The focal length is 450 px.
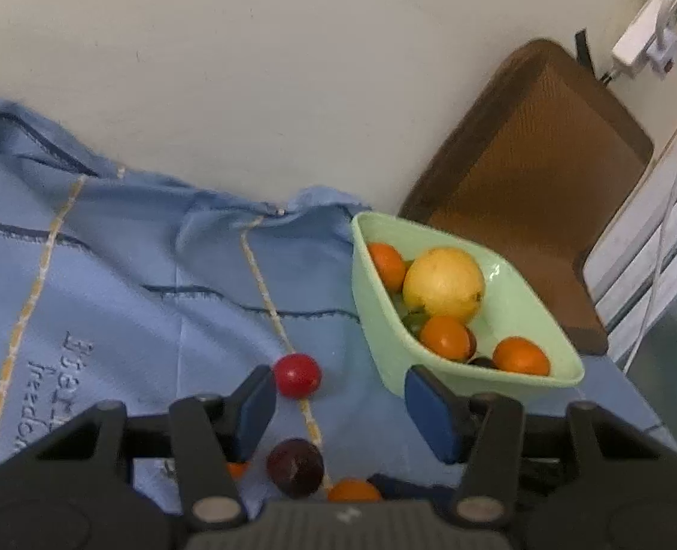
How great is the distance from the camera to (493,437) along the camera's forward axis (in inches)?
3.21

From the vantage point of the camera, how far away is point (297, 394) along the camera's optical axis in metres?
0.230

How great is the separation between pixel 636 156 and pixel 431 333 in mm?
452

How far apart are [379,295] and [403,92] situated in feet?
0.629

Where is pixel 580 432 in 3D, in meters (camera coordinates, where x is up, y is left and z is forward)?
(-0.032, -0.049, 0.078)

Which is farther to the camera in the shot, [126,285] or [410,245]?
[410,245]

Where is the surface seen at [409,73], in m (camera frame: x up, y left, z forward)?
(0.169, -0.059, 0.345)

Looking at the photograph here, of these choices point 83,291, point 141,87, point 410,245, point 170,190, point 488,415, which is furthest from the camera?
point 410,245

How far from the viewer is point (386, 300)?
0.868 ft

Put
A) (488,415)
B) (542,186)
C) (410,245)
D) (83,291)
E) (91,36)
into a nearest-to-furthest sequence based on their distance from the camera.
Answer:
(488,415), (83,291), (91,36), (410,245), (542,186)

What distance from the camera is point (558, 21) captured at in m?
0.344

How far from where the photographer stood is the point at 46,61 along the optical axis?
0.238 metres

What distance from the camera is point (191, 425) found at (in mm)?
86

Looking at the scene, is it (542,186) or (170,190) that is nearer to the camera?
(170,190)

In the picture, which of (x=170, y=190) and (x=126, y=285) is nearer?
(x=126, y=285)

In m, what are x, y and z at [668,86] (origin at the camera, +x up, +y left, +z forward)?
(0.262, -0.455, 0.450)

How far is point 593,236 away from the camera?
1.906 feet

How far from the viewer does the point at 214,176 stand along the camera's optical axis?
0.354m

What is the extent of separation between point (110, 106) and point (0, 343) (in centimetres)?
19.6

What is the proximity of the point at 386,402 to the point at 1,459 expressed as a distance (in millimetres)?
213

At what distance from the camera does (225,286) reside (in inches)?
11.33

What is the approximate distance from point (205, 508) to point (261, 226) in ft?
1.054

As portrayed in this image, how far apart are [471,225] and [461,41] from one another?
0.199 metres
